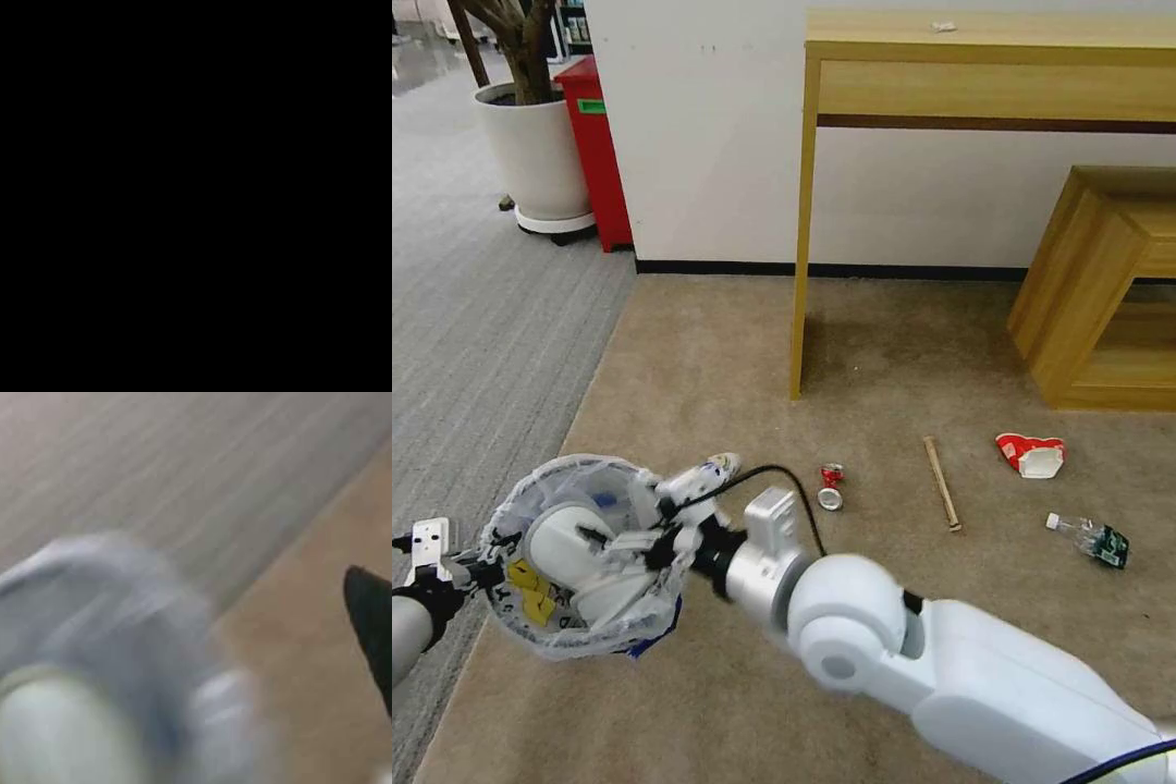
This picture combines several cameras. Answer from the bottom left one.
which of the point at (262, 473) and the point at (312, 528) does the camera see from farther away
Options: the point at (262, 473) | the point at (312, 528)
the point at (262, 473)
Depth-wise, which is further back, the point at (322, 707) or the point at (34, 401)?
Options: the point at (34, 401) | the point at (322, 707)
the point at (34, 401)
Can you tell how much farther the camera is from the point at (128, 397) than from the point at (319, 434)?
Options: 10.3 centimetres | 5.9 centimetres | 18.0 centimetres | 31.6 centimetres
31.6 centimetres
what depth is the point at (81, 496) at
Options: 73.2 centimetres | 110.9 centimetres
110.9 centimetres
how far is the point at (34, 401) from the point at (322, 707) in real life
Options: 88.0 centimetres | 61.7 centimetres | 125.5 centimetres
125.5 centimetres
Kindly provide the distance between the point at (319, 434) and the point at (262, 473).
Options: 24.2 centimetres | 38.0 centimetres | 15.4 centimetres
15.4 centimetres
